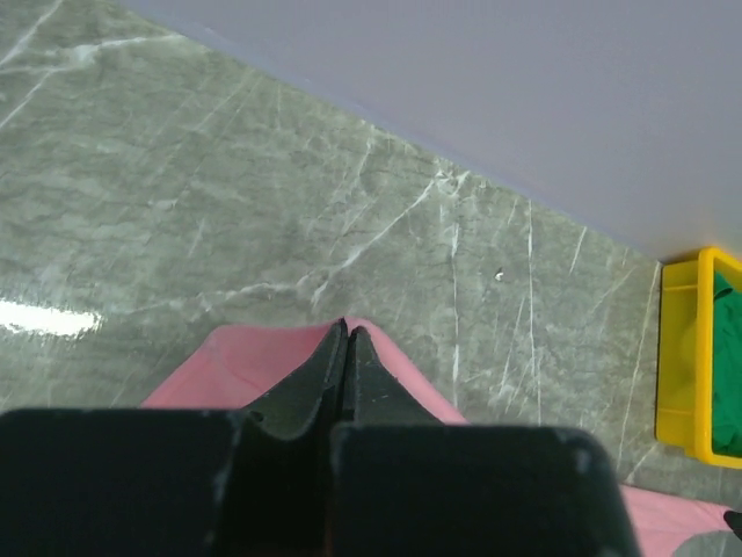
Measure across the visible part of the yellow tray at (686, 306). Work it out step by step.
True span ≈ 23.3 cm
Edges: (699, 254), (699, 458)
Span in pixels = 458 - 254 = 204 px
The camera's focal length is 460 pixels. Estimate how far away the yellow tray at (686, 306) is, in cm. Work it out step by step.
Depth = focal length × true span / span in pixels = 460 × 23.3 / 204 = 52.5 cm
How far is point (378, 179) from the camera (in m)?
0.383
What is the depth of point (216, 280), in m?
0.309
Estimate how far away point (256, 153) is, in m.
0.333
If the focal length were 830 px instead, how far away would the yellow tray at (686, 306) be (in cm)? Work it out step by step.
Depth = focal length × true span / span in pixels = 830 × 23.3 / 204 = 94.8 cm
